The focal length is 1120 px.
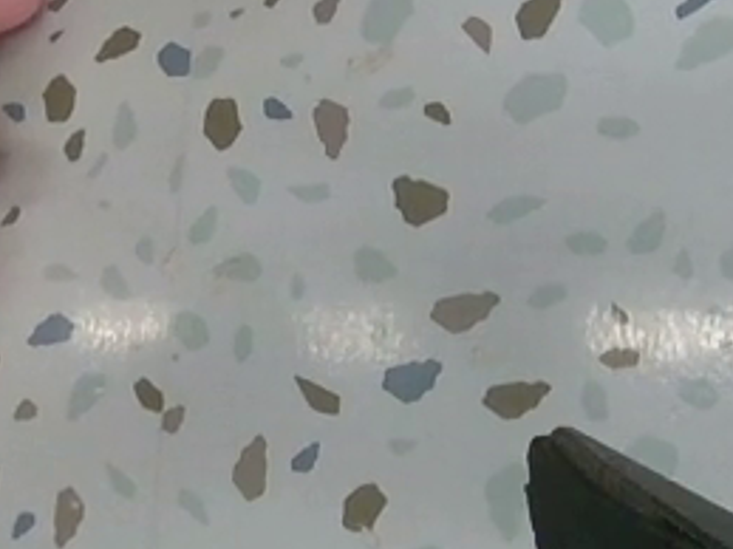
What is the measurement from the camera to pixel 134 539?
0.365 meters

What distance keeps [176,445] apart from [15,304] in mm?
87

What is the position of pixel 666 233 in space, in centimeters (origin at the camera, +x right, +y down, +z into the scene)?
(8.4, -1.1, 33.2)

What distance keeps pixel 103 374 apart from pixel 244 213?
0.075 metres

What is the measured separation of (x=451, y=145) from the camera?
1.173 feet

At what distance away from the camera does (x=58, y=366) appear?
0.388m

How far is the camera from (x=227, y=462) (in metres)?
0.360

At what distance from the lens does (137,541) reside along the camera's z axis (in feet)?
1.197

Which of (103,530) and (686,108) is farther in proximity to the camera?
(103,530)

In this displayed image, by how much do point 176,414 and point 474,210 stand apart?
118mm

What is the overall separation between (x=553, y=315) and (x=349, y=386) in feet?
0.216

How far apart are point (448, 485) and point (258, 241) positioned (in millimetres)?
102

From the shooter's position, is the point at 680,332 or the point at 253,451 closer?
the point at 680,332

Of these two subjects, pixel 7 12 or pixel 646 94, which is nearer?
pixel 646 94

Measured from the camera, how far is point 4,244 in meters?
0.406

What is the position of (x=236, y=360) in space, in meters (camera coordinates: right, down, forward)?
(-0.044, 0.029, 0.366)

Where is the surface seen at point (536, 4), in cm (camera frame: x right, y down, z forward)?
(5.1, -8.3, 35.8)

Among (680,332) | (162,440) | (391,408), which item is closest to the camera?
(680,332)

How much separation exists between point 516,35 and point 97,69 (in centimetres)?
15.4

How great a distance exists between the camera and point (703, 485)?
315 millimetres

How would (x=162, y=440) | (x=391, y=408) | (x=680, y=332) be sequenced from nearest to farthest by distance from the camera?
(x=680, y=332)
(x=391, y=408)
(x=162, y=440)

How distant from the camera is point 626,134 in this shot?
13.41 inches

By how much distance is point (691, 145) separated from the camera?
1.097 ft
